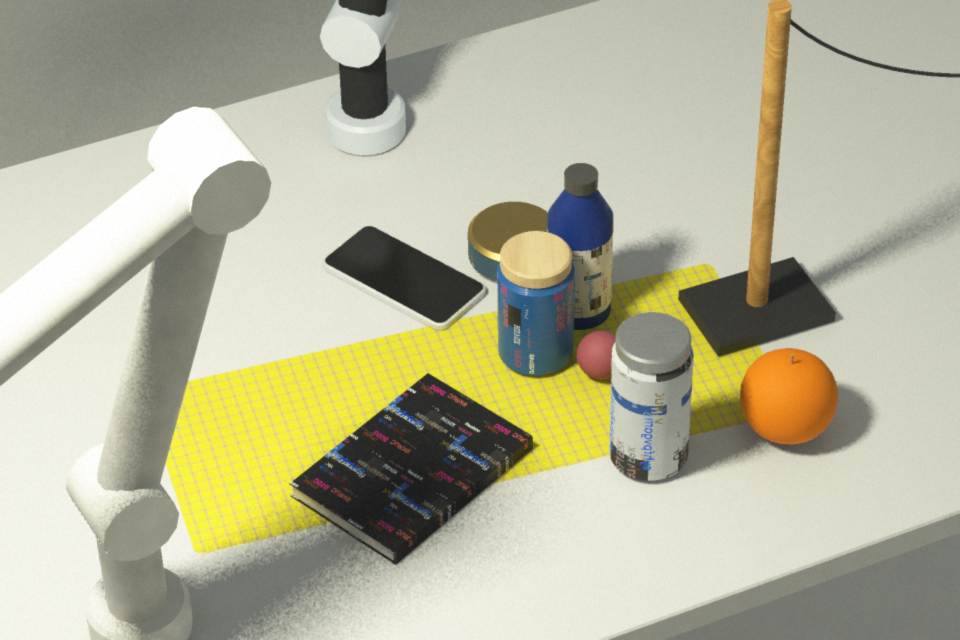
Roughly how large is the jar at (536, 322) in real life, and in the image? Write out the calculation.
Real size ≈ 12.9 cm
Endpoints: (536, 231), (536, 374)
Size in pixels = 374 − 231 = 143 px
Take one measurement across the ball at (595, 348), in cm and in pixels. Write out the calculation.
Real size ≈ 4.0 cm
Endpoints: (591, 376), (598, 331)
Size in pixels = √((598 − 591)² + (376 − 331)²) = 46 px
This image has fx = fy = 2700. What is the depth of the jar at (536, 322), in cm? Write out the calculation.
Depth = focal length × real size ÷ size in pixels = 2700 × 12.9 ÷ 143 = 243.6 cm
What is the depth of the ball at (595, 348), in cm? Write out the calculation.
Depth = focal length × real size ÷ size in pixels = 2700 × 4.0 ÷ 46 = 234.8 cm
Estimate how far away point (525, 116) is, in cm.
266.8
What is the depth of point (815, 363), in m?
2.300
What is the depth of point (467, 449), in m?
2.310
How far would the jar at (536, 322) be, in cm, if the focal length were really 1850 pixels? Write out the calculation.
Depth = focal length × real size ÷ size in pixels = 1850 × 12.9 ÷ 143 = 166.9 cm
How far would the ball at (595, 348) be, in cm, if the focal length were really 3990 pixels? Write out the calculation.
Depth = focal length × real size ÷ size in pixels = 3990 × 4.0 ÷ 46 = 347.0 cm
